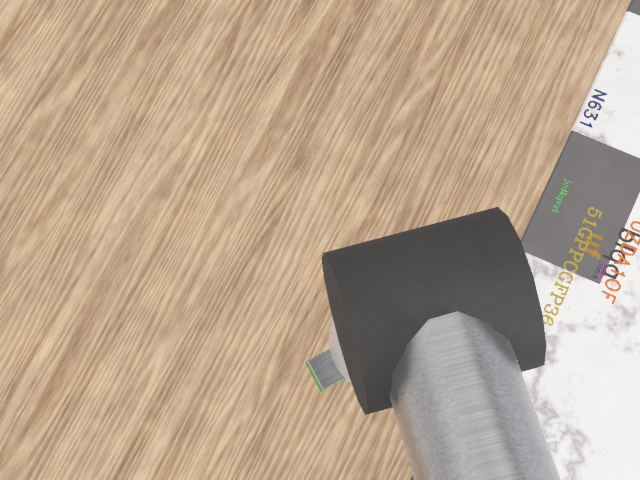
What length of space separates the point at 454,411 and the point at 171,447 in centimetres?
151.4

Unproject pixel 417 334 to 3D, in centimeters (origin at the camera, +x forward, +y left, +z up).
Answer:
(67.8, -4.3, -4.2)

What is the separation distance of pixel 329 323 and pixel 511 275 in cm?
151.2

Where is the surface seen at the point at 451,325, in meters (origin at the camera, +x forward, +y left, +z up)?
(0.675, -0.058, -0.038)

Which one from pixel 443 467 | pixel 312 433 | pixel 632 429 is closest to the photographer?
pixel 443 467

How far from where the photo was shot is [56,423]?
213.9cm

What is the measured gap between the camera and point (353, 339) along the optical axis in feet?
2.22

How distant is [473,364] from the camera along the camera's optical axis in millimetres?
662

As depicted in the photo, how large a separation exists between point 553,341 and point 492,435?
0.59 metres

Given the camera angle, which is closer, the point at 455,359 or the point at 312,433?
the point at 455,359

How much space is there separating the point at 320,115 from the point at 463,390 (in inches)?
66.19

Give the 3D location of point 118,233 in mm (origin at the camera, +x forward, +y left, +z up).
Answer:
(2246, 296, 10)

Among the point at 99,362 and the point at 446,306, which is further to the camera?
the point at 99,362

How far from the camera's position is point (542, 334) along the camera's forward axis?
690mm

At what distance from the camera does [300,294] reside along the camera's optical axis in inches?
86.89

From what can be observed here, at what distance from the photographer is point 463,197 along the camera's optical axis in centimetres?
226.2

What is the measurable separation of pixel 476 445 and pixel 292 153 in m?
1.67

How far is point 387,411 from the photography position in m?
2.14

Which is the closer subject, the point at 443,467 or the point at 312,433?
the point at 443,467

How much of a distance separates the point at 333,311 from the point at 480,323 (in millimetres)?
88

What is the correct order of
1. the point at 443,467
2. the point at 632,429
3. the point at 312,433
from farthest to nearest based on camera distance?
the point at 312,433 > the point at 632,429 > the point at 443,467

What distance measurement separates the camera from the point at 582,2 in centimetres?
238.4

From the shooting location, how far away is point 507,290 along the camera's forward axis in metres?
0.68
